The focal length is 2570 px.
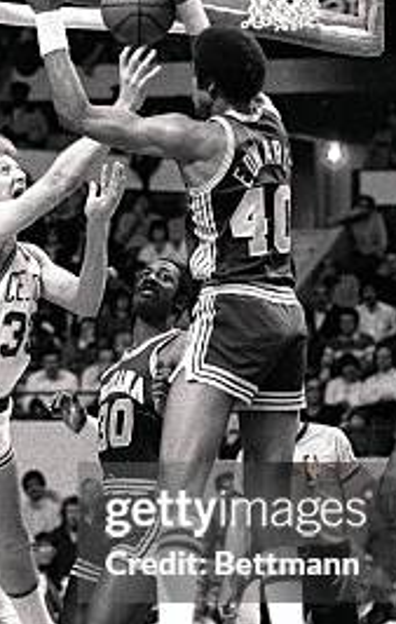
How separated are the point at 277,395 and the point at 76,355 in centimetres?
1212

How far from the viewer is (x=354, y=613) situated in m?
11.9

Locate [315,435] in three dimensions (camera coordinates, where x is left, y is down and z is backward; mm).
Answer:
(-560, 588, -12268)

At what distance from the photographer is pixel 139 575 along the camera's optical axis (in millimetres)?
9727

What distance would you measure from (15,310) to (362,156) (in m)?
14.9

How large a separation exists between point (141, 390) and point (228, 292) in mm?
1484

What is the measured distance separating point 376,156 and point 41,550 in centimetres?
863

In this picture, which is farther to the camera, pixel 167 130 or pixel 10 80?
pixel 10 80

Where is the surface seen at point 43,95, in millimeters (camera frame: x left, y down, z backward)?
(1533, -2149, -25430)

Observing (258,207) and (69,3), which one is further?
(69,3)

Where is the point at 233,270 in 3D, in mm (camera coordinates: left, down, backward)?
(-122, -143, -8936)

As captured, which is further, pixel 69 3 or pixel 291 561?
pixel 69 3

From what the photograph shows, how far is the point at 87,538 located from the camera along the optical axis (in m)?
10.9

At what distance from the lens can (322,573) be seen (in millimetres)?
12452

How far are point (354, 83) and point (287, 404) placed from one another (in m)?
17.0

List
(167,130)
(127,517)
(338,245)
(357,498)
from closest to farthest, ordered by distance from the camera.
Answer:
(167,130) < (127,517) < (357,498) < (338,245)

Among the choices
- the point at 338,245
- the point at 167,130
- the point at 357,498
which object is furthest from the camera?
the point at 338,245

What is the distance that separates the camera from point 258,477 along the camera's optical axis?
8886 mm

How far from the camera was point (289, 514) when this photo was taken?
9.57 m

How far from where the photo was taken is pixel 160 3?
895 cm

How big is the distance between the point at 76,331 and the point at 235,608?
612 cm

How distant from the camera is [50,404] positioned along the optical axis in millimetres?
11608

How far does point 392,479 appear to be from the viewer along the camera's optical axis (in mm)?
10674
